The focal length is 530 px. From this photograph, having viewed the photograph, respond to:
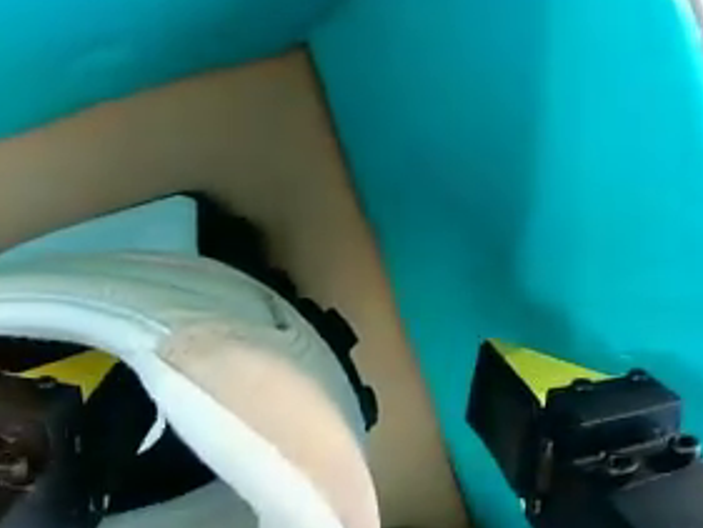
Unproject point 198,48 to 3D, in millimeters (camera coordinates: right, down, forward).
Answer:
(-43, -59, 133)

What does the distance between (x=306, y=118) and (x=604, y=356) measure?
0.123 metres

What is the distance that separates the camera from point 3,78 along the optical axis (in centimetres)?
9.4

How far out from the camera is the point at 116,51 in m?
0.109

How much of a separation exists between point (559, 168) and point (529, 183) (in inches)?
0.41

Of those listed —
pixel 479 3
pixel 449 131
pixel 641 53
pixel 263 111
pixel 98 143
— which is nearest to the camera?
pixel 641 53

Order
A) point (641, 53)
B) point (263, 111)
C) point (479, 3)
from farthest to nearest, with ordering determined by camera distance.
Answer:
point (263, 111) > point (479, 3) > point (641, 53)

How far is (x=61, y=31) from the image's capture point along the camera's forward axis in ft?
0.279

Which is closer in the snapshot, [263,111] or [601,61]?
[601,61]

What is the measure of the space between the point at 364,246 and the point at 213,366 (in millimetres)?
127

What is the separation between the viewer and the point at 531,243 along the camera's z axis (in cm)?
11.6

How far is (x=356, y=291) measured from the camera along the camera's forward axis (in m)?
0.190

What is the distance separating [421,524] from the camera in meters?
0.211

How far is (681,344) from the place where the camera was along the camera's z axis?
87 millimetres

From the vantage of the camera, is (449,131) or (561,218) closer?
(561,218)

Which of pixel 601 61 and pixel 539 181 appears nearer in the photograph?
pixel 601 61

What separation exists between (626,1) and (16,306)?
4.16 inches

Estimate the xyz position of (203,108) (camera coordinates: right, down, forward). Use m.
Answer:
(-0.049, -0.050, 0.163)

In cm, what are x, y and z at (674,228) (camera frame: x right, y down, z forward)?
(5.6, -0.3, 7.9)

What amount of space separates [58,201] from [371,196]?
10.4cm

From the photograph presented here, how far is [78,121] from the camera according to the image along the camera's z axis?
0.147 metres

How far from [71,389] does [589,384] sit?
9.1 centimetres

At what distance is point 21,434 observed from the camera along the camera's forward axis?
0.217 feet
